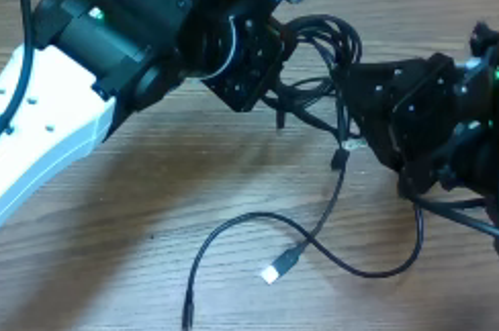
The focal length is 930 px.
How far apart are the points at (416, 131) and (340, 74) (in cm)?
10.2
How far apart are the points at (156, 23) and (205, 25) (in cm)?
6.3
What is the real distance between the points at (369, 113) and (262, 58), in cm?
9.8
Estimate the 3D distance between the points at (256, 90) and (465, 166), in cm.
15.5
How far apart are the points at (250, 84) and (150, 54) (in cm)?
16.3
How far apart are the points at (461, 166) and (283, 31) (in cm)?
15.7
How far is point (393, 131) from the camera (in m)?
0.69
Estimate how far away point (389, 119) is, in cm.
67.9
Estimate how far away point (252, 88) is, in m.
0.67
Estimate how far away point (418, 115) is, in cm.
69.0
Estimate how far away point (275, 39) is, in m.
0.66
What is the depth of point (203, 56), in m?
0.63
